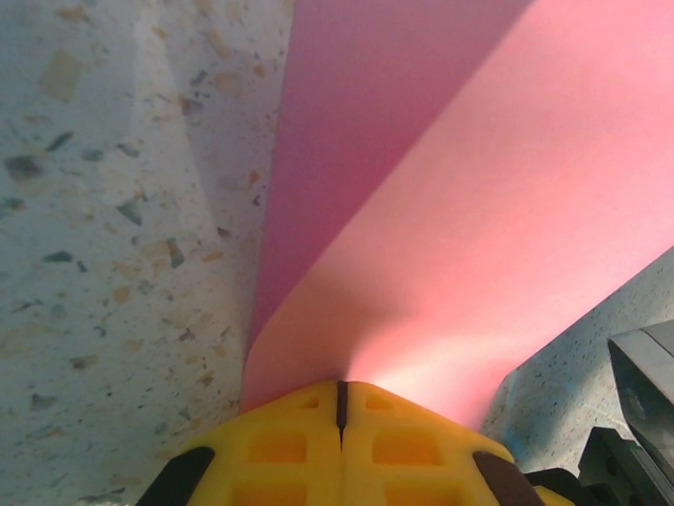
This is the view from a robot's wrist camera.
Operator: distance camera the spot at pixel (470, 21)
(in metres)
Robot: 0.065
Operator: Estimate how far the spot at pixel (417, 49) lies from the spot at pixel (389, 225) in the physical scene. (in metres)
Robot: 0.030
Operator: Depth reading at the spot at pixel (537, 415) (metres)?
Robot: 0.180
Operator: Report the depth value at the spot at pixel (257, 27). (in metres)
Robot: 0.057
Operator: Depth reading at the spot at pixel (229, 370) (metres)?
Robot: 0.075
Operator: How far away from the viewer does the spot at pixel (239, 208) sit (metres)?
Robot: 0.065
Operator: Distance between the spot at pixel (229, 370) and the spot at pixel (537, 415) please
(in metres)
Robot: 0.160
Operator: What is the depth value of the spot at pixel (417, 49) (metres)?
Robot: 0.064
